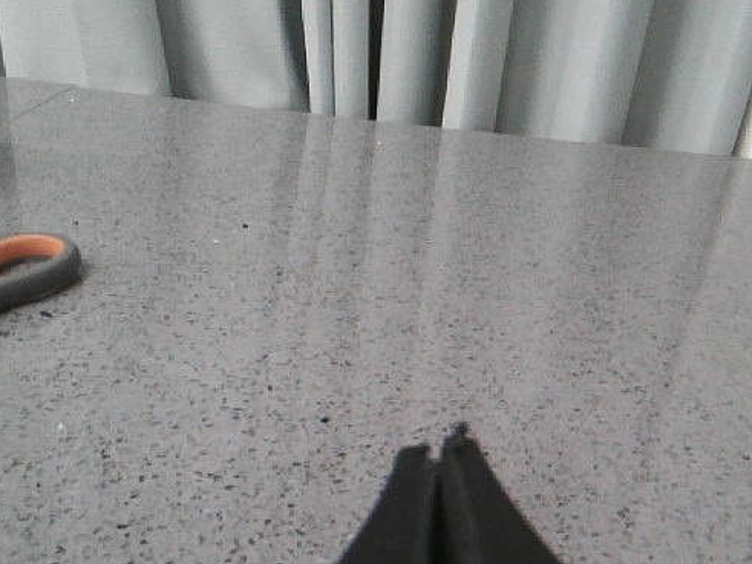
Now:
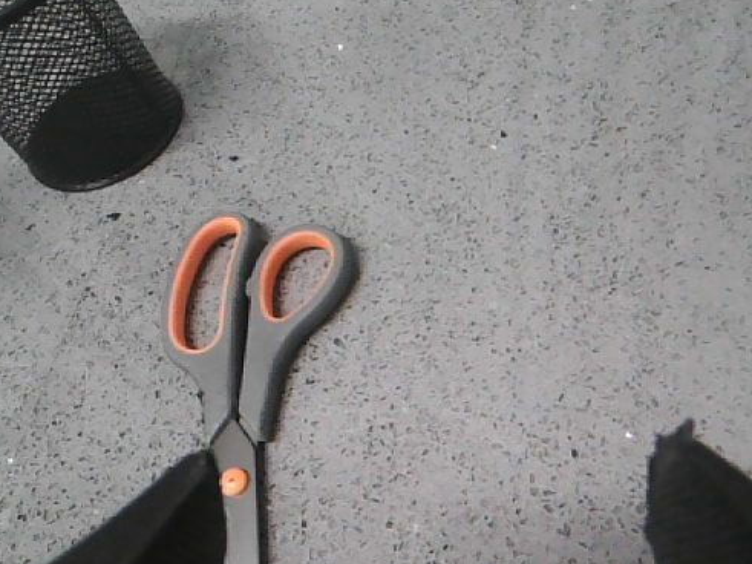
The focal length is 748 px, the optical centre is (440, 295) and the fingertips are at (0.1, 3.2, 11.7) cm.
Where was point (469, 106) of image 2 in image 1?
[218, 210]
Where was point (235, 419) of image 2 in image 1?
out of view
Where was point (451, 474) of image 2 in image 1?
[140, 395]
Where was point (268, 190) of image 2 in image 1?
[7, 227]
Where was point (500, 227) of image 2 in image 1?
[230, 267]
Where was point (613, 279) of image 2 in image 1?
[323, 300]
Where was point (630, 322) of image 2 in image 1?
[334, 322]
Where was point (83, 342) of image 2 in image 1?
out of view
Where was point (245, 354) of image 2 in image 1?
out of view
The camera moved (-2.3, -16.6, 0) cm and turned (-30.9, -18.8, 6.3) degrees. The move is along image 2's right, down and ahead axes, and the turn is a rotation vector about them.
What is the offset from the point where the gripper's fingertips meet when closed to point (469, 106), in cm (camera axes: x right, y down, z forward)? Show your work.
In image 1: (218, 210)
Lens distortion: small
With the camera's turn undone = (218, 210) rotated by (30.9, 18.8, -6.3) degrees = (419, -243)
Shift in y = -243 − 106 = -349 px
Pixels from centre = -243 − 295 = -538 px
Depth = (focal length × move down − pixels from centre × move ahead) ÷ shift = (748 × (-16.6) − (-538) × 0) ÷ (-349) = (-12416.8 − 0) ÷ (-349) = -12416.8 ÷ (-349) = 35.6 cm
Right of the camera = (x − centre x) × depth ÷ focal length = (469 − 440) × 35.6 ÷ 748 = 1.4 cm
Down from the camera = (y − centre y) × depth ÷ focal length = (106 − 295) × 35.6 ÷ 748 = -9.0 cm
Offset = (right, down, depth) − fingertips = (1.4, -9.0, 35.6) − (0.1, 3.2, 11.7) = (1.3, -12.2, 23.9) cm
If I closed now, would that point be between the fingertips? no
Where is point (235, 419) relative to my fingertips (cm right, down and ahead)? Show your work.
In image 1: out of view, so can't triangulate
Depth ≈ 28.1 cm
Right of the camera = (x − centre x) × depth ÷ focal length = (235 − 440) × 28.1 ÷ 748 = -7.7 cm
Down from the camera = (y − centre y) × depth ÷ focal length = (419 − 295) × 28.1 ÷ 748 = 4.7 cm
Offset = (right, down, depth) − fingertips = (-7.7, 4.7, 28.1) − (0.1, 3.2, 11.7) = (-7.8, 1.5, 16.4) cm
If I closed now, would that point be between the fingertips? no
